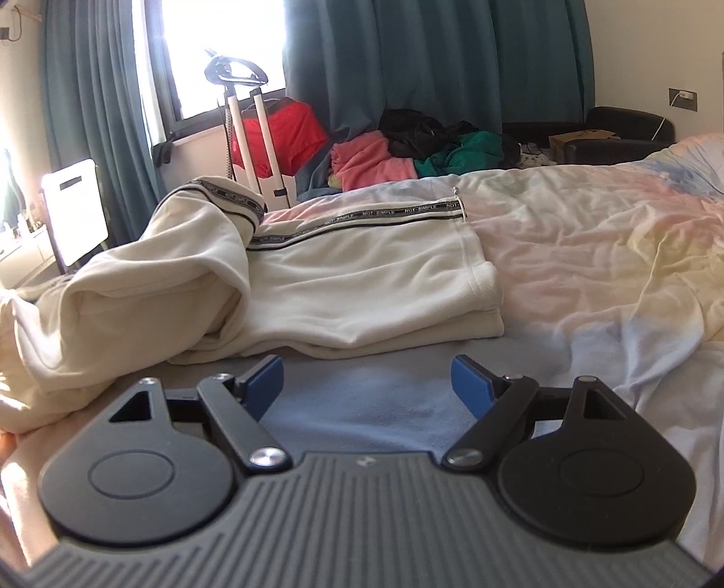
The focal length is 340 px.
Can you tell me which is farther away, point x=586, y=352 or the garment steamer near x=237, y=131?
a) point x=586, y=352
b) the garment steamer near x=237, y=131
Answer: b)
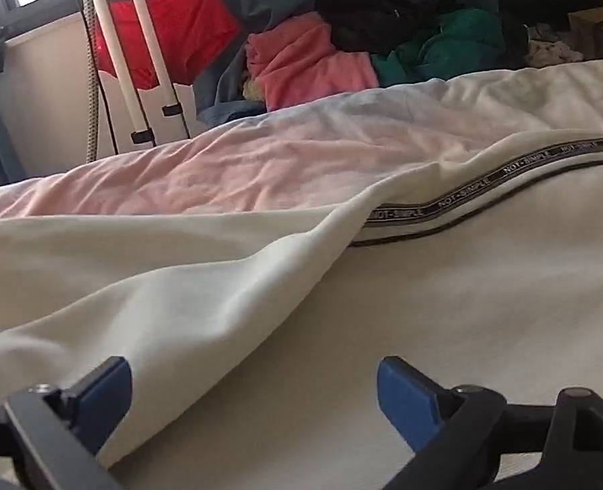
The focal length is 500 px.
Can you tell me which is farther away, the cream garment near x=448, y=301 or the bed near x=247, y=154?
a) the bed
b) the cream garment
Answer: a)
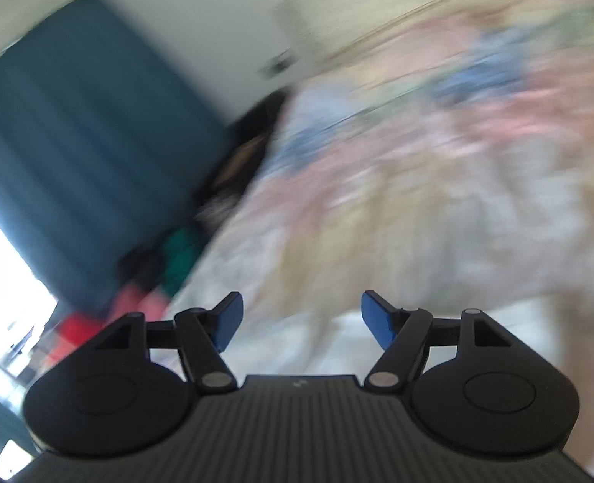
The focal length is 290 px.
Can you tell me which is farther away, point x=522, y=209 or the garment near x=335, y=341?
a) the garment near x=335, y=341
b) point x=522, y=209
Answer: a)
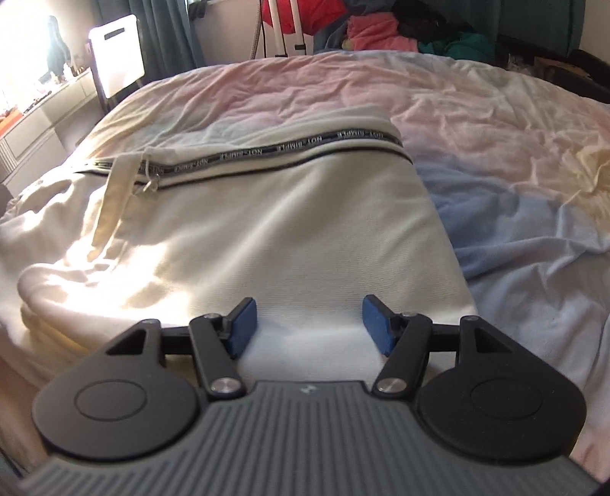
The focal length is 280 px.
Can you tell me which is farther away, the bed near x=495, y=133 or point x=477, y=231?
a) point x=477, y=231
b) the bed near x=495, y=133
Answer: b)
